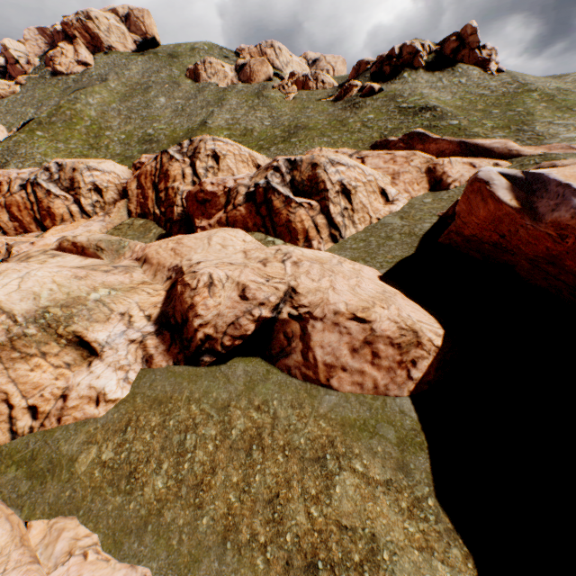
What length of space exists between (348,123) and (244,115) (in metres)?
24.7

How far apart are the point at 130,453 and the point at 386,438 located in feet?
35.1

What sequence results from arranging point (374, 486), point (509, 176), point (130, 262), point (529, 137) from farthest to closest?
point (529, 137)
point (130, 262)
point (509, 176)
point (374, 486)

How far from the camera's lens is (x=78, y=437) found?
13.2 meters

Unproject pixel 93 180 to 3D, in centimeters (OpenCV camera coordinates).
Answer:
(-2402, -1326, 3550)

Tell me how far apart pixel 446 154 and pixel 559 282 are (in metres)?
22.6

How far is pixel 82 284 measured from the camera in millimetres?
16922

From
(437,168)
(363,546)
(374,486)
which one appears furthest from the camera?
(437,168)

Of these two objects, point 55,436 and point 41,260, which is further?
point 41,260

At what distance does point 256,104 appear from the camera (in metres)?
65.2

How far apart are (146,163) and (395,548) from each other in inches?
1682

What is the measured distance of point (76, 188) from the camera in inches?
1363

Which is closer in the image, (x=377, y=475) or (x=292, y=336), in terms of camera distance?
(x=377, y=475)

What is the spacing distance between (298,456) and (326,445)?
1185 mm

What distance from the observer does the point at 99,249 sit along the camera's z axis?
25453 millimetres

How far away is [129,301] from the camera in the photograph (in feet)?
55.6

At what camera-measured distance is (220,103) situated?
221ft

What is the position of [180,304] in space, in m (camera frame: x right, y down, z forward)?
(-5.88, 0.91, 15.73)

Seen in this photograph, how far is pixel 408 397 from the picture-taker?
1238 centimetres

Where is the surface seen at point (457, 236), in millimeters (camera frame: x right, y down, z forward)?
(11385, -3473, 19328)

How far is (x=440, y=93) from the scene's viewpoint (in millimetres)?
51562

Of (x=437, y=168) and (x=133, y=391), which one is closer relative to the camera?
(x=133, y=391)

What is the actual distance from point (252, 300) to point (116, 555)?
10607mm
